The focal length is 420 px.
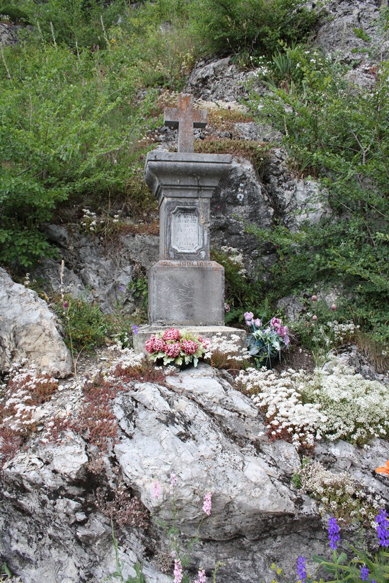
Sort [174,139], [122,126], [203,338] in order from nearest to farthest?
[203,338]
[122,126]
[174,139]

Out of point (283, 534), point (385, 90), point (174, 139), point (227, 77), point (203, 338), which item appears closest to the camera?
point (283, 534)

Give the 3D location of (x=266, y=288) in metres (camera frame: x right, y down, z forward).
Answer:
(1.03, -0.04, 6.02)

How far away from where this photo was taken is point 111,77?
21.6 feet

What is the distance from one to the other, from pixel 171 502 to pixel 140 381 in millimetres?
1138

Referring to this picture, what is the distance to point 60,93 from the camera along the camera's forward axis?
576 cm

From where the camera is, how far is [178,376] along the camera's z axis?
373 centimetres

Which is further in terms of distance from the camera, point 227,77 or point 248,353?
point 227,77

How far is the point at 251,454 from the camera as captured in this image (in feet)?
9.91

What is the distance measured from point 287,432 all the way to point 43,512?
72.0 inches

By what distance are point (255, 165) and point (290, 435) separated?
460 cm

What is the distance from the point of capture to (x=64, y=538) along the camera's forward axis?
2.86 m

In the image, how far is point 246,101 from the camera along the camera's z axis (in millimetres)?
7520

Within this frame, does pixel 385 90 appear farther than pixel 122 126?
No

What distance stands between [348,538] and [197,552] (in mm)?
972

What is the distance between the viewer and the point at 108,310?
5469 millimetres

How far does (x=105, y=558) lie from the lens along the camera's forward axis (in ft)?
9.37

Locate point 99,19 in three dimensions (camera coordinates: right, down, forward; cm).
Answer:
(-285, -816, 1266)

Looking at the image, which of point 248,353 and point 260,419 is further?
point 248,353

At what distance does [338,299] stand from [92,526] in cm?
353

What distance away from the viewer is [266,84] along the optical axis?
781 centimetres

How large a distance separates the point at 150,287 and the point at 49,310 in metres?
1.12

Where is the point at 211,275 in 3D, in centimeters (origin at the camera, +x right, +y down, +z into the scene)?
(19, -18, 479)
